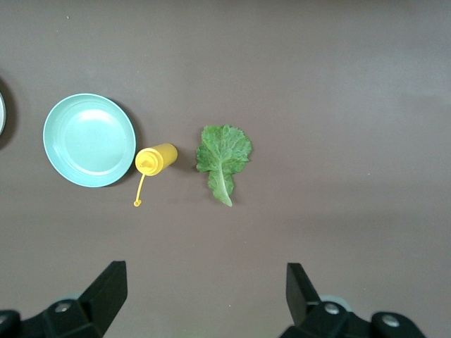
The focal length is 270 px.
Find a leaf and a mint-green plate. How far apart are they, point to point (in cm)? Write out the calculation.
Leaf: pixel (224, 149), depth ≈ 57.6 cm
Mint-green plate: pixel (89, 140), depth ≈ 59.1 cm
Gap across the image ≈ 29.4 cm
Depth gap = 59.1 - 57.6 = 1.5 cm
Total distance = sqrt(gap across the image^2 + depth gap^2) = sqrt(29.4^2 + 1.5^2) = 29.4 cm
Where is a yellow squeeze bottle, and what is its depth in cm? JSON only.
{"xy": [152, 160], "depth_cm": 44.9}
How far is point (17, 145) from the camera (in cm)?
60.5
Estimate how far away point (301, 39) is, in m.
0.551
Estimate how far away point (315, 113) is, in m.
0.577
